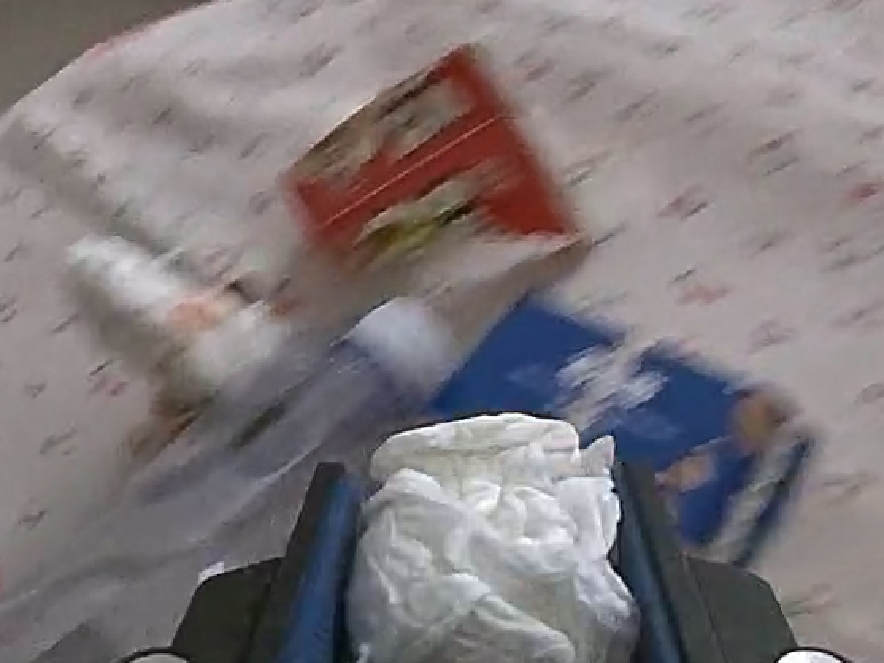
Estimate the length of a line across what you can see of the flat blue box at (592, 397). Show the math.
True size ≈ 10.5 cm
Edge pixels: (483, 342), (794, 501)
Size in the image = √((794 − 483)² + (501 − 342)²) = 349 px
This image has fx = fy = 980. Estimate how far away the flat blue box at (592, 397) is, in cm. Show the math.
Distance = focal length × true size / size in the image = 980 × 10.5 / 349 = 29.5 cm
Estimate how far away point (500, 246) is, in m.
0.359
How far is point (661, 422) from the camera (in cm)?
26.9
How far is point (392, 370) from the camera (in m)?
0.282
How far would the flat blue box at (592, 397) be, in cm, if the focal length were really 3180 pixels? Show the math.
Distance = focal length × true size / size in the image = 3180 × 10.5 / 349 = 95.7 cm
